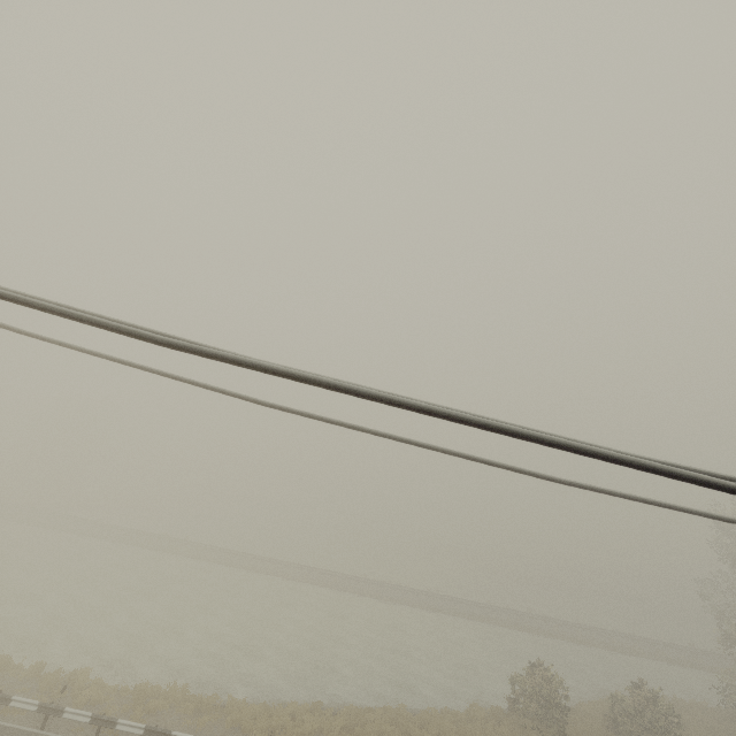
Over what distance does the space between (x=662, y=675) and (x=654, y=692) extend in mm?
20758

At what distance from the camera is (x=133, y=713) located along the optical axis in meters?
14.7

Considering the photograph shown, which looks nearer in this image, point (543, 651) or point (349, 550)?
point (543, 651)

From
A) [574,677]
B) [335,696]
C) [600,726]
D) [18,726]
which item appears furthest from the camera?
[574,677]

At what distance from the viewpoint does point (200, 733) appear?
48.7ft

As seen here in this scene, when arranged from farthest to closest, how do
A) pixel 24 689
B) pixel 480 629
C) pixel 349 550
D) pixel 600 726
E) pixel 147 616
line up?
1. pixel 349 550
2. pixel 480 629
3. pixel 147 616
4. pixel 600 726
5. pixel 24 689

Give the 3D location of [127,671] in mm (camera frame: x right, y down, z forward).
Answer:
(-12347, 15530, 18859)

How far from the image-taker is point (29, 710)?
13.2 meters

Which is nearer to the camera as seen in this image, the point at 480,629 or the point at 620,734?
the point at 620,734

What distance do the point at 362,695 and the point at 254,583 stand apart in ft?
71.8

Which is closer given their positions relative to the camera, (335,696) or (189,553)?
(335,696)

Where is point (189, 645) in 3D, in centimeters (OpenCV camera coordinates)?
(-1111, 1725, 2286)
